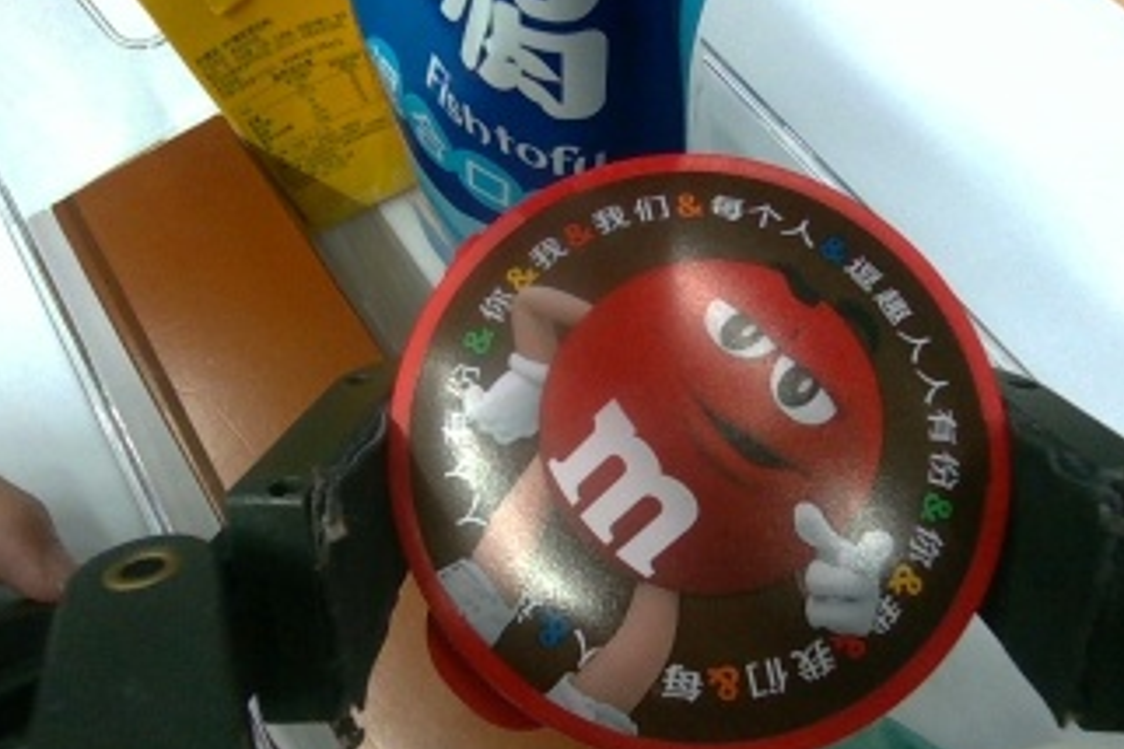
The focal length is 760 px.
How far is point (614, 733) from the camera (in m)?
0.073
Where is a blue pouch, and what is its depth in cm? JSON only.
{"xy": [537, 61], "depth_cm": 9.9}
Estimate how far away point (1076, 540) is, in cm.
6.9
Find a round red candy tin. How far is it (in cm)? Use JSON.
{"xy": [702, 463], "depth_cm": 7.9}
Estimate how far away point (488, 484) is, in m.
0.080
